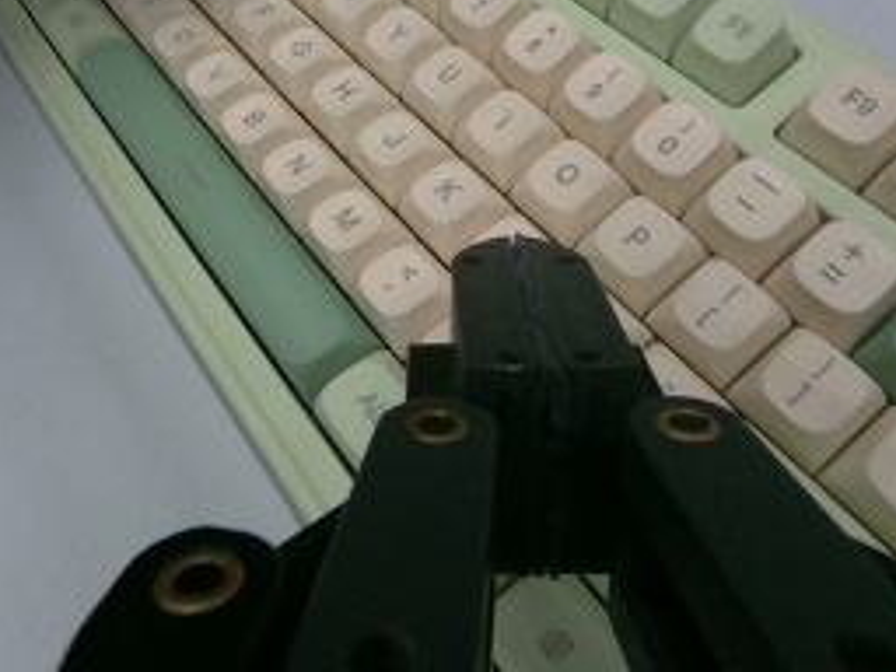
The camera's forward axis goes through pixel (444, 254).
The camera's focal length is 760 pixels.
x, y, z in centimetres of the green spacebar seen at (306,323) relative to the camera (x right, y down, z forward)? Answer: (-2.6, 1.3, 14.5)
